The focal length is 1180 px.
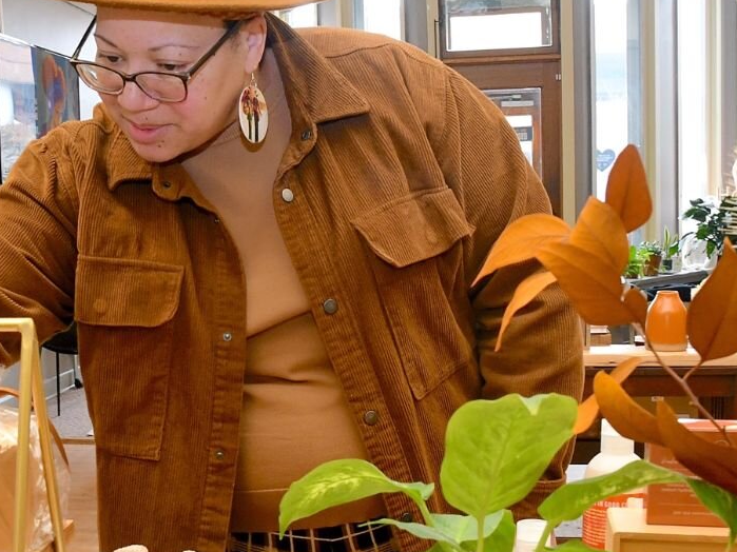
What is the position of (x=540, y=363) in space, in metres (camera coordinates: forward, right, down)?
(1.85, 0.26, 0.14)

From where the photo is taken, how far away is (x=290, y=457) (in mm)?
1677

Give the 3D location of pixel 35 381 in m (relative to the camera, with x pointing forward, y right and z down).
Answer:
(0.98, -0.29, 0.09)

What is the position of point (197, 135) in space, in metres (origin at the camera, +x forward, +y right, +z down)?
(1.64, -0.24, -0.20)

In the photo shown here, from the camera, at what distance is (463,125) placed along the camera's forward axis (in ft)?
6.18

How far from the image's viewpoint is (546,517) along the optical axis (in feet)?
2.16

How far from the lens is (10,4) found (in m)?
7.75

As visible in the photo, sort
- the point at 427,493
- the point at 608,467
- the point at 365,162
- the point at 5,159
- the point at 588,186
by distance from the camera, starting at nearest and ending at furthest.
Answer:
the point at 427,493 < the point at 608,467 < the point at 365,162 < the point at 5,159 < the point at 588,186

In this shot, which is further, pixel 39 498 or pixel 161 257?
pixel 161 257

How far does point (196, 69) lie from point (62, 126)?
0.37 meters

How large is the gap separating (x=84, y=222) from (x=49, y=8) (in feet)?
24.5

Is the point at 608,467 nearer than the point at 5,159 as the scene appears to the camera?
Yes

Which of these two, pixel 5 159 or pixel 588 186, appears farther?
pixel 588 186

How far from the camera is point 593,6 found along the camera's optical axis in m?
10.6

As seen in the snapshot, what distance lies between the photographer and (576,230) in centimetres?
58

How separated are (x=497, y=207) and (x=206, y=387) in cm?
53

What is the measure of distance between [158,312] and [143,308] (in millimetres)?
24

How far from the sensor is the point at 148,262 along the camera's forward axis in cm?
169

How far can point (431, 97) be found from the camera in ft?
6.11

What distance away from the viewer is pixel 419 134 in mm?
1826

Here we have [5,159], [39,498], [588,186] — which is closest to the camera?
[39,498]

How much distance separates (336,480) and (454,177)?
1.20m

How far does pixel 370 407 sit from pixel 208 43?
0.55 meters
